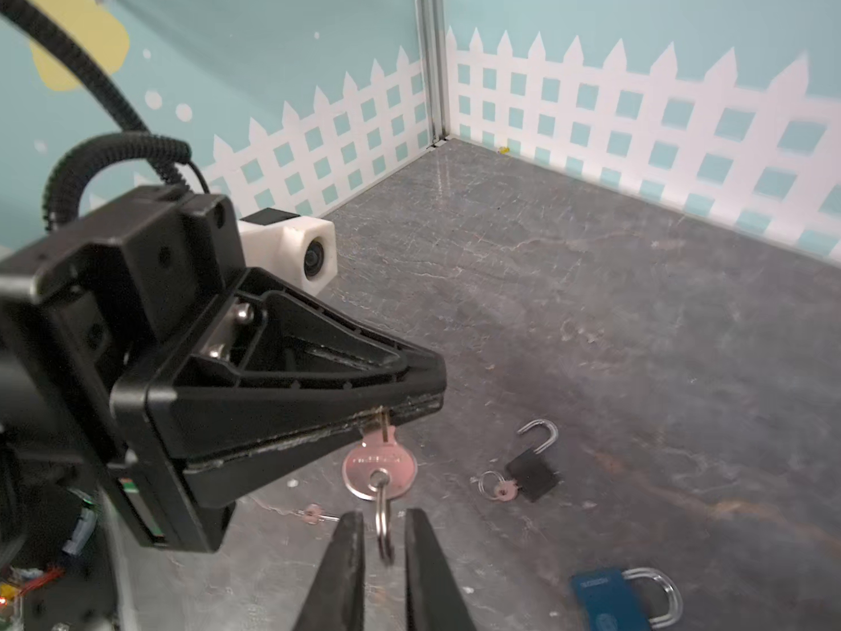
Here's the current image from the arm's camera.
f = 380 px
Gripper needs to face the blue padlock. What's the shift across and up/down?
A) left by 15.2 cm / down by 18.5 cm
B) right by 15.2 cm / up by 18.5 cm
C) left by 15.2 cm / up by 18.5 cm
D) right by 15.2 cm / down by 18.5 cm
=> D) right by 15.2 cm / down by 18.5 cm
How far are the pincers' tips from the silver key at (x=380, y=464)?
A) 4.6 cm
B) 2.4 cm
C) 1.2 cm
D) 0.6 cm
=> B) 2.4 cm
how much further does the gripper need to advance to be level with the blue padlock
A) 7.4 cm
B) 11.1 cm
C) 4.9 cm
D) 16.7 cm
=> A) 7.4 cm
